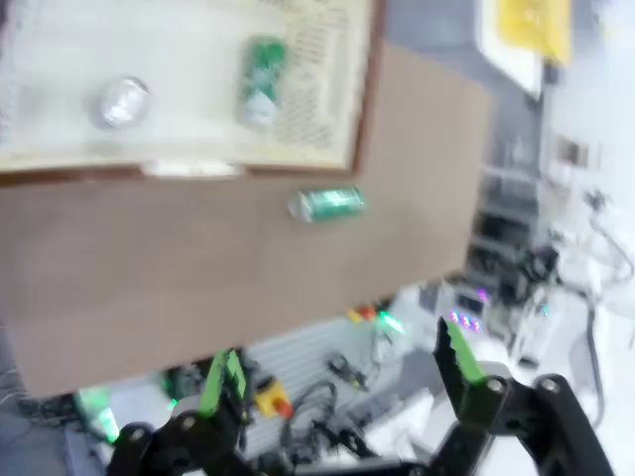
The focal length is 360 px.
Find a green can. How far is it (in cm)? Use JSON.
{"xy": [312, 205], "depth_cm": 58.0}
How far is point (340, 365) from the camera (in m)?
1.026
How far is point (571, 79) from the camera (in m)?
2.938
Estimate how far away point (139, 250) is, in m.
0.463
